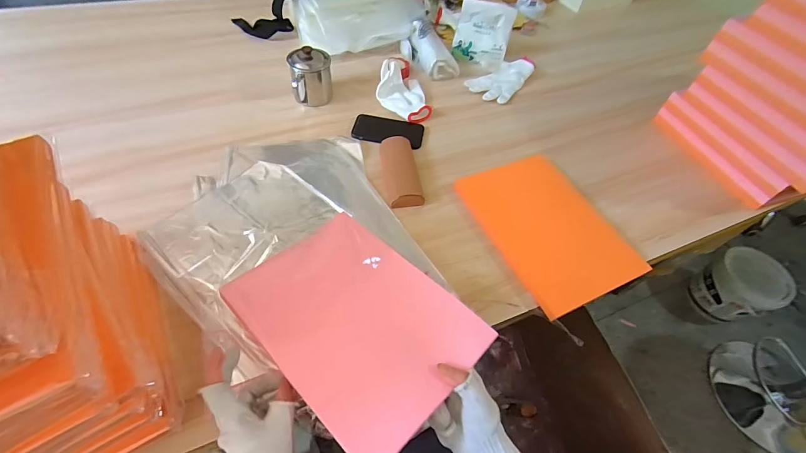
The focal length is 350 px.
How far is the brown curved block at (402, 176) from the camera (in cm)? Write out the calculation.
Endpoints: (392, 137), (407, 207)
True span ≈ 14.0 cm
Span in the image = √((407 - 392)² + (207 - 137)²) = 72 px
Depth = focal length × true span / span in the image = 350 × 14.0 / 72 = 68.1 cm
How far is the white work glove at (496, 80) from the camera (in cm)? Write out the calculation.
Endpoints: (471, 92), (532, 61)
True span ≈ 18.5 cm
Span in the image = √((532 - 471)² + (92 - 61)²) = 68 px
Depth = focal length × true span / span in the image = 350 × 18.5 / 68 = 95.2 cm
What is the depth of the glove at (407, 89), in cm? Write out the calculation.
Endpoints: (387, 58), (420, 123)
True span ≈ 17.6 cm
Span in the image = √((420 - 387)² + (123 - 58)²) = 73 px
Depth = focal length × true span / span in the image = 350 × 17.6 / 73 = 84.4 cm
